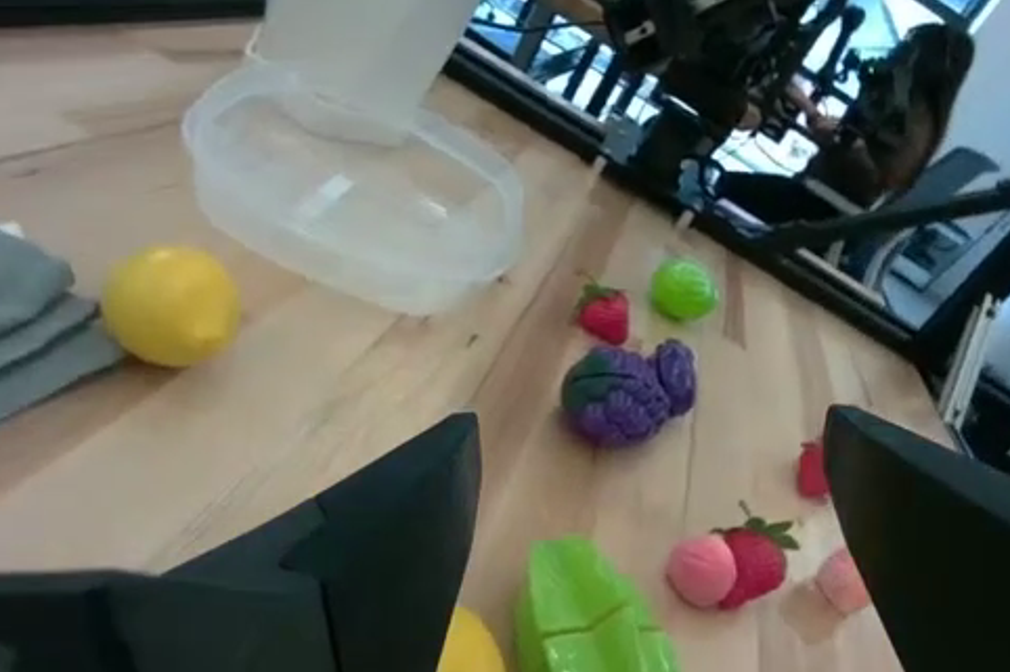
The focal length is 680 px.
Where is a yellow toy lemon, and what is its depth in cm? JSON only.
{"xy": [168, 296], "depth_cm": 23.4}
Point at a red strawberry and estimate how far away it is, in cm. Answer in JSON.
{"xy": [602, 310], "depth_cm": 43.5}
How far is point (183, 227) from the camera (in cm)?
32.0
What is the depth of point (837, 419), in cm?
10.2
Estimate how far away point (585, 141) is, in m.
0.748
